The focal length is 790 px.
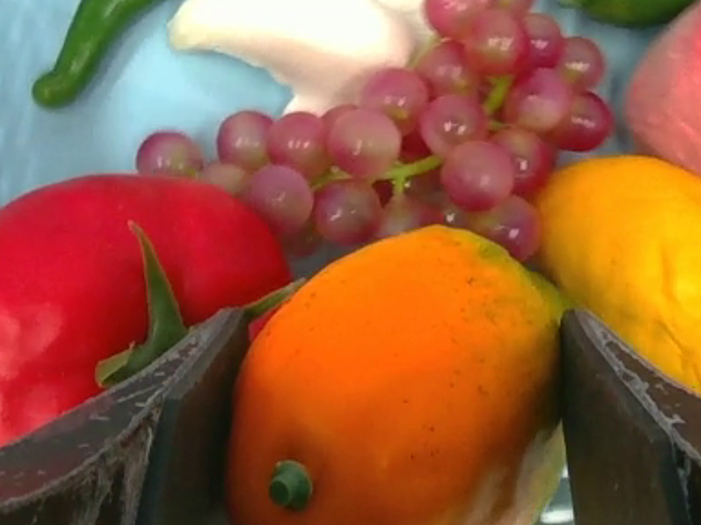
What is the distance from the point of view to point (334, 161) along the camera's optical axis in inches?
8.23

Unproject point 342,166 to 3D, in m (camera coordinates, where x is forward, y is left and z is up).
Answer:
(0.209, 0.002, 0.025)

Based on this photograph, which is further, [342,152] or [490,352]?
[342,152]

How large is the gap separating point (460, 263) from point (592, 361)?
28mm

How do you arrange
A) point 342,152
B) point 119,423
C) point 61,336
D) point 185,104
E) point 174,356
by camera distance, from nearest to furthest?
point 119,423
point 174,356
point 61,336
point 342,152
point 185,104

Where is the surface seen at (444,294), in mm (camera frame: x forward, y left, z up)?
(123, -15, -5)

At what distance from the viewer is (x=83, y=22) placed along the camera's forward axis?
0.234 meters

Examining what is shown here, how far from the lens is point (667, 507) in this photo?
0.079 meters

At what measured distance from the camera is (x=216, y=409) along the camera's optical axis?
0.115 meters

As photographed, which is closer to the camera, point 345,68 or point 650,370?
point 650,370

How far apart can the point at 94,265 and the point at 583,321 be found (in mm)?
90

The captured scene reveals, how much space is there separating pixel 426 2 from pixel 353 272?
0.120m

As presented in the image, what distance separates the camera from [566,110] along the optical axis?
211mm

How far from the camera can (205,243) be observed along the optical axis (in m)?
0.167

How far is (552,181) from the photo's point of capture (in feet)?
0.689

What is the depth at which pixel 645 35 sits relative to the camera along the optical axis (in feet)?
0.818

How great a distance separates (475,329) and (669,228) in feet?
0.284

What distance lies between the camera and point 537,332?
0.425 ft

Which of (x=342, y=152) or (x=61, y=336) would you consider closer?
(x=61, y=336)

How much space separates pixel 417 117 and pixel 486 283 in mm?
91

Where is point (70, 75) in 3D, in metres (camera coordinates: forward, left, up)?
(0.233, 0.080, 0.054)

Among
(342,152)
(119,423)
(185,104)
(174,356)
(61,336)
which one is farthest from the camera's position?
(185,104)

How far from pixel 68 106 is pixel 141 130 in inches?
0.87
